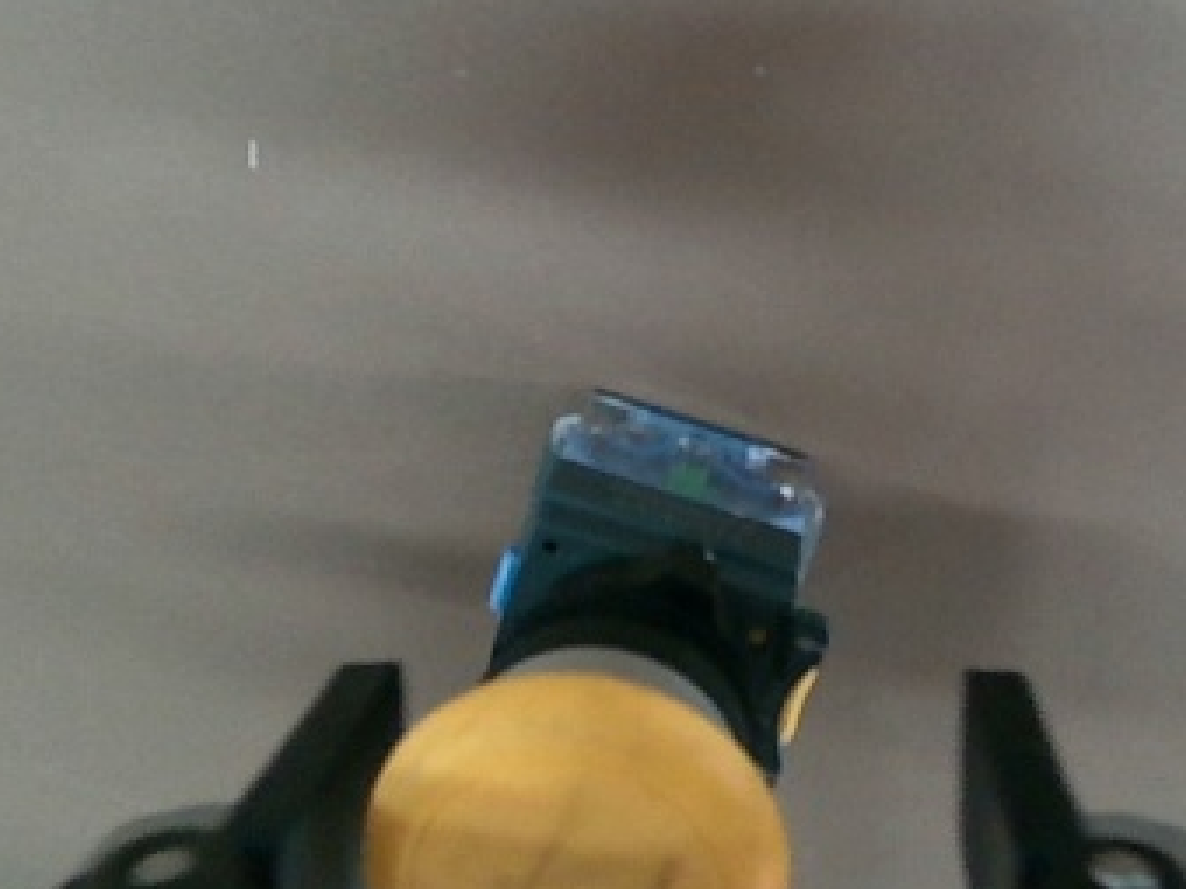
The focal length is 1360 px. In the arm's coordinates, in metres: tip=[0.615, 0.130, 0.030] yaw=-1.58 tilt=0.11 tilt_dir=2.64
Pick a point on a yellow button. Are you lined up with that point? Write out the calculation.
Yellow button: at (575, 834)
Where the gripper would land: (692, 736)
Error right in the picture ≈ -0.005 m
Error up in the picture ≈ 0.019 m, after correcting for the viewing angle (in raw pixels, the point is below the landing spot)
Picture right, in the arm's axes = (cos(yaw), sin(yaw)) = (cos(-1.58), sin(-1.58)) = (-0.009, -1.000)
Picture up, in the arm's axes = (-sin(yaw), cos(yaw)) = (1.000, -0.009)
Move = error right × picture right + error up × picture up = -0.005 × (-0.009, -1.000) + 0.019 × (1.000, -0.009) = (0.019, 0.005) m
Goal = tip + move = (0.615, 0.130) + (0.019, 0.005) = (0.634, 0.135) m
Length of the move = √(0.019² + 0.005²) = 0.01965 m
Lined up (within 0.02 m)? 0.01965 < 0.02, so yes
